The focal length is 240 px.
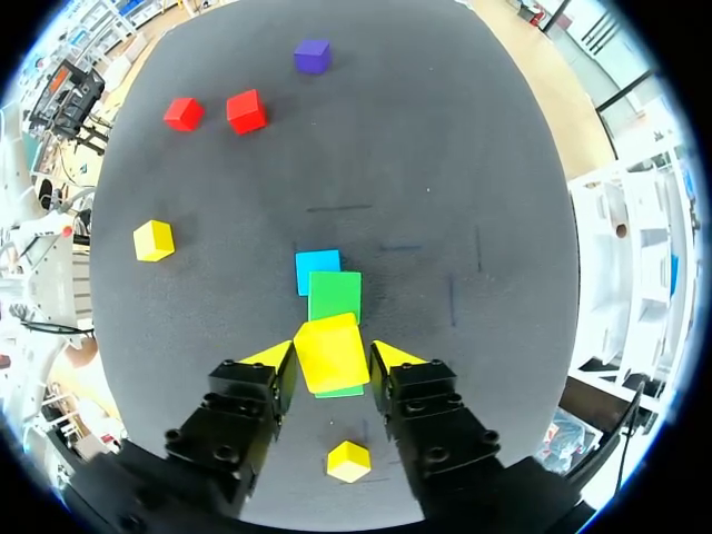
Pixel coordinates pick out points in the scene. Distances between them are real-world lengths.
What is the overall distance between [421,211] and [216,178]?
19.1cm

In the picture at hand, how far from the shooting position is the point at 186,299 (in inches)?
7.44

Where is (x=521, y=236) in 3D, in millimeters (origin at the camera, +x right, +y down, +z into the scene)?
(184, -23, 187)

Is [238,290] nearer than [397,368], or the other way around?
[397,368]

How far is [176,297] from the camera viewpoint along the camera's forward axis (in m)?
0.19

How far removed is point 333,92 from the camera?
195 mm

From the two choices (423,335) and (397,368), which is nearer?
(397,368)

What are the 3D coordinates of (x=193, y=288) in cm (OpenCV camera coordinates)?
(-13.9, 2.8, 18.9)

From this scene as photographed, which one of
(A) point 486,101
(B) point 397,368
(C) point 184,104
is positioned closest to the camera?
(B) point 397,368

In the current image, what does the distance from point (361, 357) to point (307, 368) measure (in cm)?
2.4

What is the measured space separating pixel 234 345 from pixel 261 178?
0.15m

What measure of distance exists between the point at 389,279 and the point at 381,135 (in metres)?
0.13

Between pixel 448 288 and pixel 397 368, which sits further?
pixel 448 288

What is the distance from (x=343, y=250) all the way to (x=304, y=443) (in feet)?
0.65

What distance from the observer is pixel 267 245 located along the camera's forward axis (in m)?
0.19

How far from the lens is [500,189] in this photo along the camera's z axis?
0.19 meters

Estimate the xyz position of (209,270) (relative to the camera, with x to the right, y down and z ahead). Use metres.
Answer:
(-0.118, 0.011, 0.190)

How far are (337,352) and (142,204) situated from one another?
26.7 centimetres

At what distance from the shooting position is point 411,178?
191 mm

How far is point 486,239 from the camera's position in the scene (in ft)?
0.62

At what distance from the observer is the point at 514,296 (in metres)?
0.18

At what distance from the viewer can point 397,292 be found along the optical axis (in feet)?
0.62

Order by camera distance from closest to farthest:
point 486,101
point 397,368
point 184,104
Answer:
1. point 397,368
2. point 184,104
3. point 486,101
